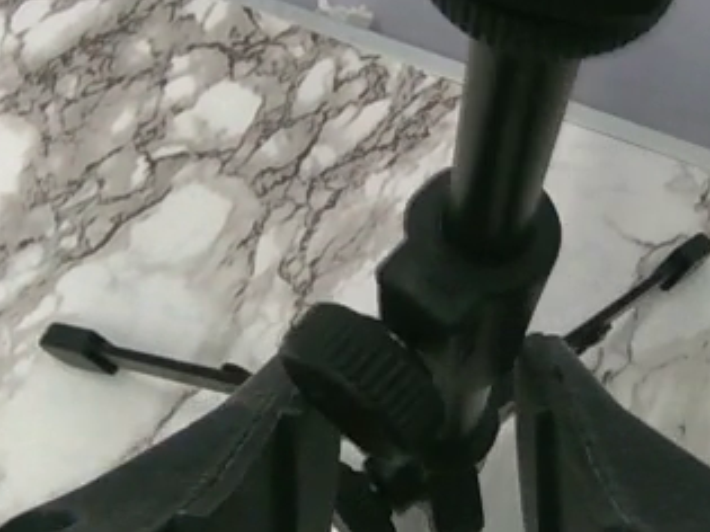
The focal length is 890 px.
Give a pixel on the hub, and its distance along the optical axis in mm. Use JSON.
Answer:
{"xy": [415, 341], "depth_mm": 127}

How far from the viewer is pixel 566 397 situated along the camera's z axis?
10.8cm

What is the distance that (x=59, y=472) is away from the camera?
0.832ft

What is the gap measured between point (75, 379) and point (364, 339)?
0.538ft

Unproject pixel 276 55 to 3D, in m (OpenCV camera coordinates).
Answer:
(-0.027, -0.074, 0.314)

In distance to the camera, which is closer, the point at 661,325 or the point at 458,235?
the point at 458,235

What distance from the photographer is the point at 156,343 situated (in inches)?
10.57

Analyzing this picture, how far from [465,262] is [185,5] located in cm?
23.3

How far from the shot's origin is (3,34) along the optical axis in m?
0.319

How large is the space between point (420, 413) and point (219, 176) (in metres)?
0.184

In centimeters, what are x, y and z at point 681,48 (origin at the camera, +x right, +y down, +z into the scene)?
(11.6, -7.7, 30.0)

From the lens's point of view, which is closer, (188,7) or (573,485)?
(573,485)

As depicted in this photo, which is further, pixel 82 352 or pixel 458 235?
pixel 82 352

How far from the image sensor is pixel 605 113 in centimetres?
30.9

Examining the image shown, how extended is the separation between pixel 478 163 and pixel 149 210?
0.194 m

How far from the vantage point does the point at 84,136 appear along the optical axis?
0.986 ft

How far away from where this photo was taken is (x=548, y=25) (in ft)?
0.286

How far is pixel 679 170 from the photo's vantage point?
29.1cm
